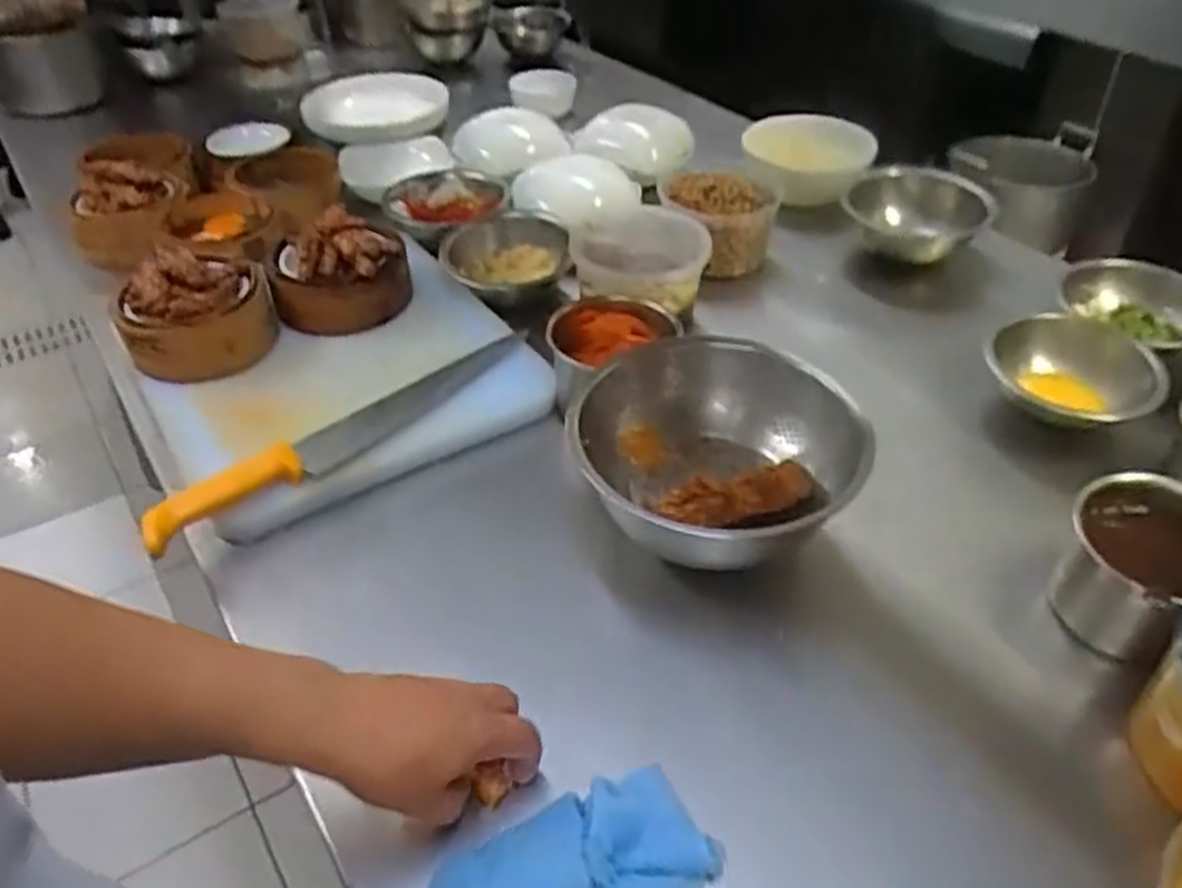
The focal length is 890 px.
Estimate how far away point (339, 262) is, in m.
0.942
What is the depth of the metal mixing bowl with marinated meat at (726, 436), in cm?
73.9
